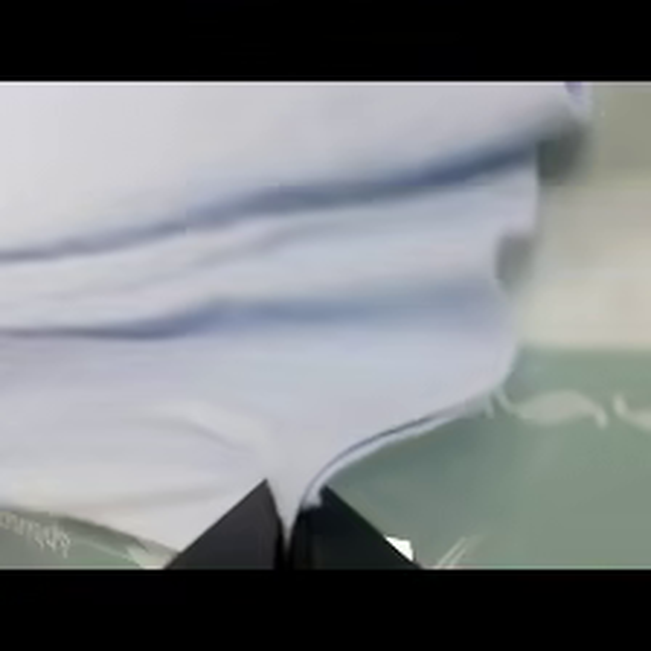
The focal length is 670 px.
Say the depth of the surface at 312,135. about 241 millimetres
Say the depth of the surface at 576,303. about 205 millimetres
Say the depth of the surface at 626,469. about 210 millimetres
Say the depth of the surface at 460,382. about 239 millimetres
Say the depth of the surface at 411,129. about 218 millimetres
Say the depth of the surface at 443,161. about 216 millimetres
